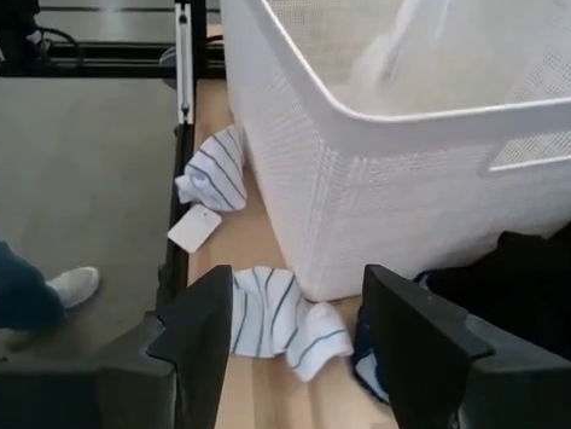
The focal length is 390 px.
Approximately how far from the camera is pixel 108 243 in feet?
4.43

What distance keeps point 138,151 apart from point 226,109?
1.27m

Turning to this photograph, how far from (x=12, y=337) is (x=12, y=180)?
68.8 centimetres

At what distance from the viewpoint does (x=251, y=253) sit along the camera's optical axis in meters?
0.38

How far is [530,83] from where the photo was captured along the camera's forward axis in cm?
41.6

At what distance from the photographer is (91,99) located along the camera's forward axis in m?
1.87

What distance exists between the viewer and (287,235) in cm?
34.0

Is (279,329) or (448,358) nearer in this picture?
(448,358)

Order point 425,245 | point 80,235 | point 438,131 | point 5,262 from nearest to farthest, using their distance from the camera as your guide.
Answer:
point 438,131, point 425,245, point 5,262, point 80,235

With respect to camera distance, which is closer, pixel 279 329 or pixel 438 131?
pixel 438 131

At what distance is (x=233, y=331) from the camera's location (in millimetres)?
317

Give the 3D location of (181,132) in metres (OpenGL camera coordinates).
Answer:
(-0.135, 0.106, -0.496)

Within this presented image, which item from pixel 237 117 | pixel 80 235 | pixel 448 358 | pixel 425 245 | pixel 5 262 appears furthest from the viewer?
pixel 80 235

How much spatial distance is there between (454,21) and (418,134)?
1.241 ft

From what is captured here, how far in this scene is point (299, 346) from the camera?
302mm

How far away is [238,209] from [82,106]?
1784 mm

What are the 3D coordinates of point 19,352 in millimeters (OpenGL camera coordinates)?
(-775, -401, -1074)

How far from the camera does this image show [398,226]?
272 millimetres

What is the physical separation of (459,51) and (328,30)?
0.17 meters

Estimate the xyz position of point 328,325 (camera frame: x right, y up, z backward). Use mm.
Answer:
(33, -85, -303)

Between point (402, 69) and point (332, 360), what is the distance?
435mm

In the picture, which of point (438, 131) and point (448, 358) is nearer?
point (448, 358)

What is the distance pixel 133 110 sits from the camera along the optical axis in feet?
6.08
